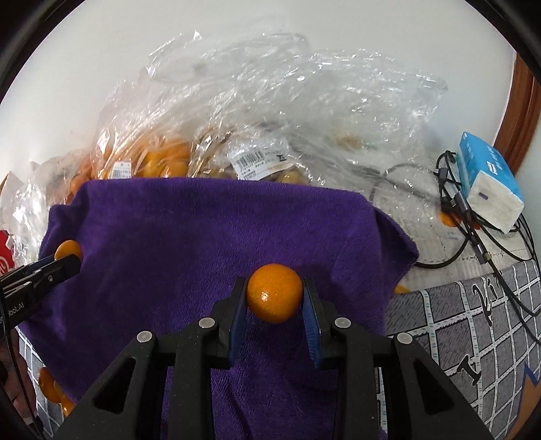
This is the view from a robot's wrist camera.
Estimate the distance from the camera to the round orange at (275, 286). I need it in inches. Just the number.
Answer:
4.0
how wide is the round orange at (275, 286), more than 0.7 inches?
Answer:
yes
If you stretched a string from the round orange at (275, 286) straight to the purple towel at (166, 246), how long would it be, in inches? Just the number.
Answer:
4.4
